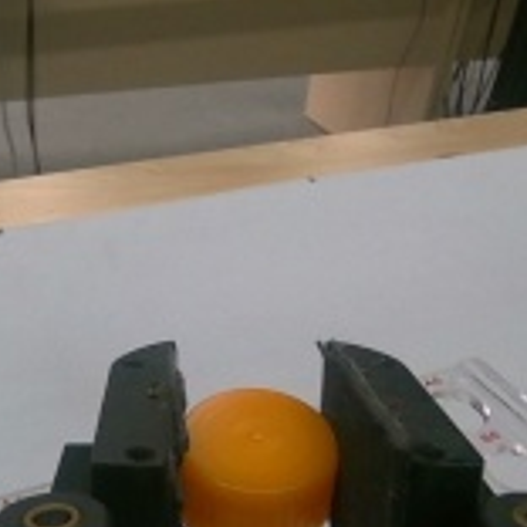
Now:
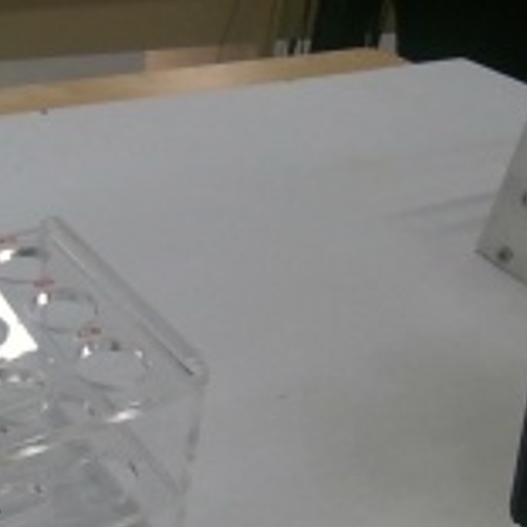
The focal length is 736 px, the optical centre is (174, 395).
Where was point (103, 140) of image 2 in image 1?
[377, 212]
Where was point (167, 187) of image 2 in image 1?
[455, 269]
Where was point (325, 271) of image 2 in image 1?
out of view
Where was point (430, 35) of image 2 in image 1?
out of view
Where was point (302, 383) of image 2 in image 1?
out of view
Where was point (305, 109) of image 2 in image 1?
out of view
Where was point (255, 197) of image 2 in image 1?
out of view
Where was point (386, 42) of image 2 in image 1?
out of view
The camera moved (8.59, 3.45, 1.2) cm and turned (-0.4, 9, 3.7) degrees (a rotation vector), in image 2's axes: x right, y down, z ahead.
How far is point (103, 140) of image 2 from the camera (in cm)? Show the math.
Same point in image 1: (377, 212)
Lens distortion: small
With the camera's turn undone = (377, 212) rotated by (0.4, -9, -3.7) degrees = (245, 203)
Shift in x = 245 − 103 = 142 px
Pixels from centre = 245 − 174 = 71 px
Depth = (focal length × move right − pixels from centre × move ahead) ÷ shift = (736 × 8.59 − 71 × 1.2) ÷ 142 = (6322.24 − 85.2) ÷ 142 = 6237.04 ÷ 142 = 43.9 cm
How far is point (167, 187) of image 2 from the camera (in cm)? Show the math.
Same point in image 1: (455, 269)
Lens distortion: small
With the camera's turn undone = (455, 269) rotated by (0.4, -9, -3.7) degrees = (321, 256)
Shift in x = 321 − 167 = 154 px
Pixels from centre = 321 − 174 = 147 px
Depth = (focal length × move right − pixels from centre × move ahead) ÷ shift = (736 × 8.59 − 147 × 1.2) ÷ 154 = (6322.24 − 176.4) ÷ 154 = 6145.84 ÷ 154 = 39.9 cm
